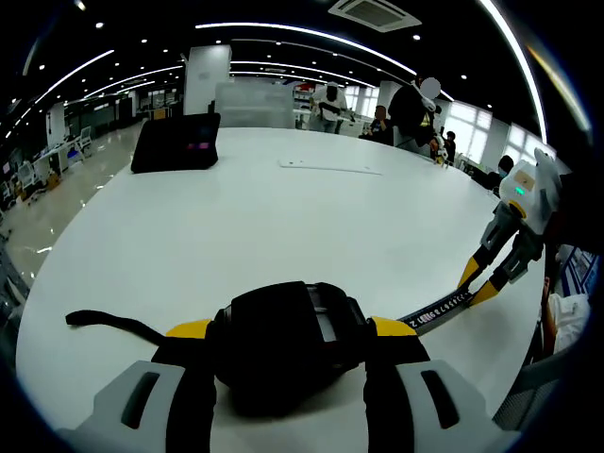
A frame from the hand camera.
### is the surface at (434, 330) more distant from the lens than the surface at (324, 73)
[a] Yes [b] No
b

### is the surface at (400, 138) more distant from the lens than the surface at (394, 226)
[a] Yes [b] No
a

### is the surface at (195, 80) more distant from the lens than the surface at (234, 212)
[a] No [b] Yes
b

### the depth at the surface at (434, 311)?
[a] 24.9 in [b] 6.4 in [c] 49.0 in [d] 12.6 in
b

